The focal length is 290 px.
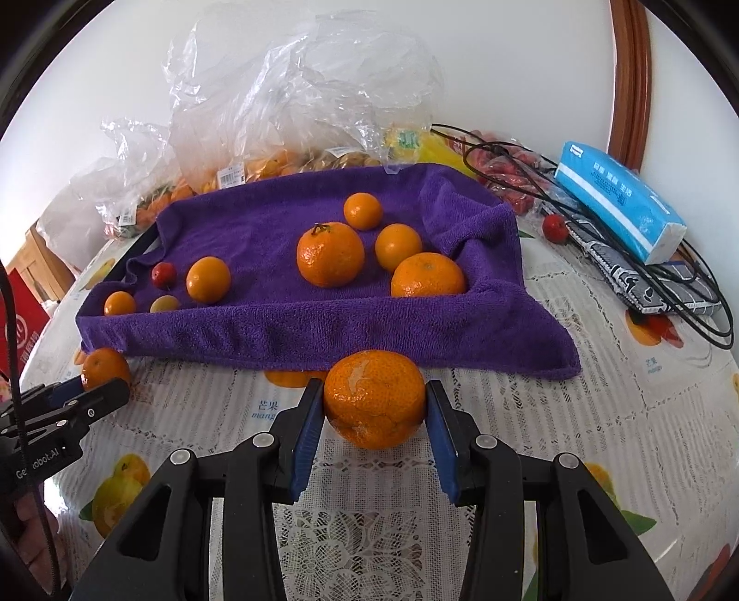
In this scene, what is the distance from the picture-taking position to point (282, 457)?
0.233ft

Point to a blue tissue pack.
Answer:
(619,199)

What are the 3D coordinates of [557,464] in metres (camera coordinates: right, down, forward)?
(0.053, 0.043, 0.062)

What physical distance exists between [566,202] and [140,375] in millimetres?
407

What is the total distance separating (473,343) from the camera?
0.14 m

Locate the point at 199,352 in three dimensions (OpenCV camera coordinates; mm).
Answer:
(-105, 23, 147)

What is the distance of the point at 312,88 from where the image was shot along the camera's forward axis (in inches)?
8.66

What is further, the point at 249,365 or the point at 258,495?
the point at 249,365

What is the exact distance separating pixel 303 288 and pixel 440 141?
0.27 meters

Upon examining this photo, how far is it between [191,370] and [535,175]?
0.36 metres

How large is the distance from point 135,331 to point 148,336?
0.01 meters

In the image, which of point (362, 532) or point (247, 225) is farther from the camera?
point (247, 225)

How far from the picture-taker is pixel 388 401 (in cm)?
9.9

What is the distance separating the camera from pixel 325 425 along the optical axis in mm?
129

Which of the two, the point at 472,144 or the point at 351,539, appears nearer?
the point at 351,539

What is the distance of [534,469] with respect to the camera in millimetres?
66

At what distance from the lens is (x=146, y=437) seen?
0.12 meters

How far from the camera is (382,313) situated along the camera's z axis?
129 millimetres
